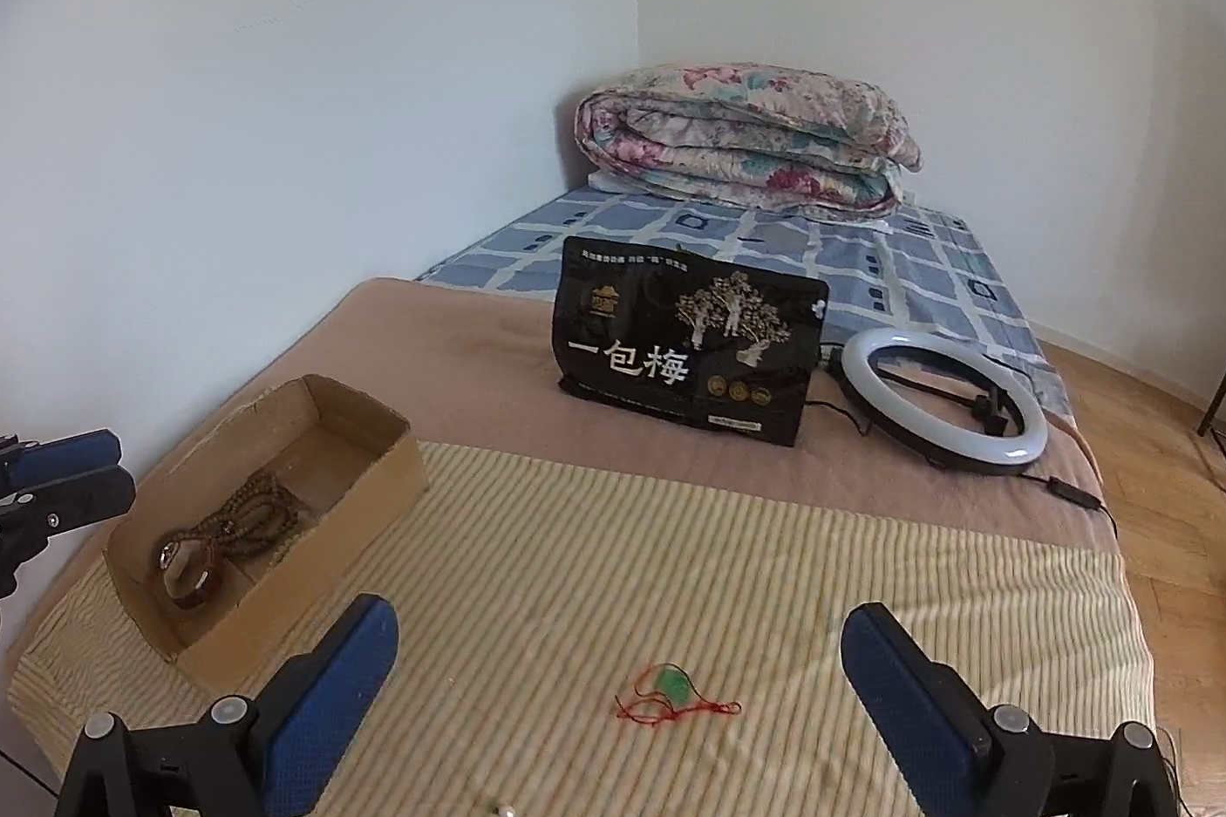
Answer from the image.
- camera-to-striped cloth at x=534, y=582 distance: 355mm
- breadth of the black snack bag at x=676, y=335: 146mm
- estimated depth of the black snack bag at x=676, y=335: 454mm
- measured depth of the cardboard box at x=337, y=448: 446mm
